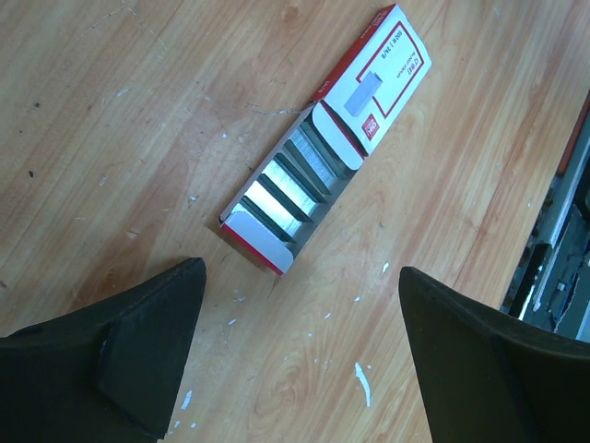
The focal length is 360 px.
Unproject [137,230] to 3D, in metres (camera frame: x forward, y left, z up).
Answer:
(0.138, 0.063, -0.002)

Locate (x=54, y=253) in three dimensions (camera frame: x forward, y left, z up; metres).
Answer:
(0.124, 0.086, -0.010)

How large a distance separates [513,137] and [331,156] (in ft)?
0.585

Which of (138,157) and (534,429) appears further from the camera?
(138,157)

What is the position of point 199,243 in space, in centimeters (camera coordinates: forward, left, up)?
(15.2, 4.3, -0.8)

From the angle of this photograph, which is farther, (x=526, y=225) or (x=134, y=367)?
(x=526, y=225)

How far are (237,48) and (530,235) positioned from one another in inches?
11.28

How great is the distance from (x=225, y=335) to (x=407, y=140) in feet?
0.479

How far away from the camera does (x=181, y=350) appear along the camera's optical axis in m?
0.125

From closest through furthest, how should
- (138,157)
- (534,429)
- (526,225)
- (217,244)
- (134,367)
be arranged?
(534,429) < (134,367) < (138,157) < (217,244) < (526,225)

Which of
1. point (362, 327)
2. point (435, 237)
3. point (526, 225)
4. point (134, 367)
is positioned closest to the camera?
point (134, 367)

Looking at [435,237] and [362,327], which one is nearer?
[362,327]

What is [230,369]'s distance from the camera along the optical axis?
0.547 feet

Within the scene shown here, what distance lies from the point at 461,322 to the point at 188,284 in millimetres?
91

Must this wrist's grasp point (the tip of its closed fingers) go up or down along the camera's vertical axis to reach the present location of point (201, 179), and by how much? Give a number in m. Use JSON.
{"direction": "up", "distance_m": 0.037}

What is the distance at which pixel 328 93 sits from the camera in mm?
164

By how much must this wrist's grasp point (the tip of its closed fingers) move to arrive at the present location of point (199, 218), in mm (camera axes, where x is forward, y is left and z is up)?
(1, 41, 21)

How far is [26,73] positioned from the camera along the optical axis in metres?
0.114

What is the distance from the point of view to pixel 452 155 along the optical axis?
23.4 cm

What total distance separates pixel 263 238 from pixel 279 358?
0.219 feet

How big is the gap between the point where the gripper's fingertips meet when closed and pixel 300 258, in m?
0.031

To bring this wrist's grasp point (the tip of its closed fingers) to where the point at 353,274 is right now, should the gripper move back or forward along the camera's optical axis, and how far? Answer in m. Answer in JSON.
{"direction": "forward", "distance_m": 0.051}

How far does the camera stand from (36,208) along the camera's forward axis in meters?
0.120

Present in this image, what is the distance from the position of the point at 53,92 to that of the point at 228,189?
0.070m

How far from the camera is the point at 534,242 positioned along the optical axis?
12.48 inches

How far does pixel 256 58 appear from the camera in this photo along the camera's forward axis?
155mm

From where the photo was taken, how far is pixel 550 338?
0.250 ft
